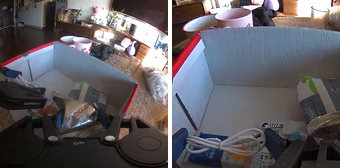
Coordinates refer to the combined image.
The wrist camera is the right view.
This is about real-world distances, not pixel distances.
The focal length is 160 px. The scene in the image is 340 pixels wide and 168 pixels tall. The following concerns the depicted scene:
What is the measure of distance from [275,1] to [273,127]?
5.024ft

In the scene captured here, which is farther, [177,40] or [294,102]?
[177,40]

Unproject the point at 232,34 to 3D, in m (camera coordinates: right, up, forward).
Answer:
(-0.032, 0.069, 0.215)

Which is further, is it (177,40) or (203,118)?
(177,40)

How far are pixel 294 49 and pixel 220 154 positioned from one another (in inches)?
6.71

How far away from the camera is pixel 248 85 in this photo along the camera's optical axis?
273mm

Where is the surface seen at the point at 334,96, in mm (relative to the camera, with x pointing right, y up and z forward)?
(103, -15, 189)

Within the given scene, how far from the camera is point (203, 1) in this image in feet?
4.935

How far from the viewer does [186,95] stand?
18.2 cm

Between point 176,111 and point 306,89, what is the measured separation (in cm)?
16.5

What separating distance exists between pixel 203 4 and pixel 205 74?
160.1cm

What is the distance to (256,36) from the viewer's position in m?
0.214

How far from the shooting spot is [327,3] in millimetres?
1309

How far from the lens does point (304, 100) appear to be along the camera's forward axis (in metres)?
0.200

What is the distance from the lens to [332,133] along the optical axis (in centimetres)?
12.4

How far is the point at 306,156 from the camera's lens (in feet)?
0.278

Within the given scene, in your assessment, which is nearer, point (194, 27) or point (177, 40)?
point (194, 27)
